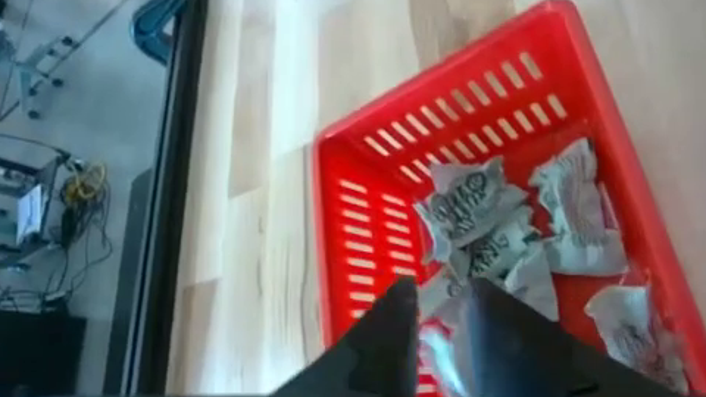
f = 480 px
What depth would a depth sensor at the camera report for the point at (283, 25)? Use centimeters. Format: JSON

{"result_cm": 35.8}

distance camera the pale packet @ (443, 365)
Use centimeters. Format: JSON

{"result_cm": 16.0}

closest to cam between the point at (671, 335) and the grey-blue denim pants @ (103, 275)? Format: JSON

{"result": null}

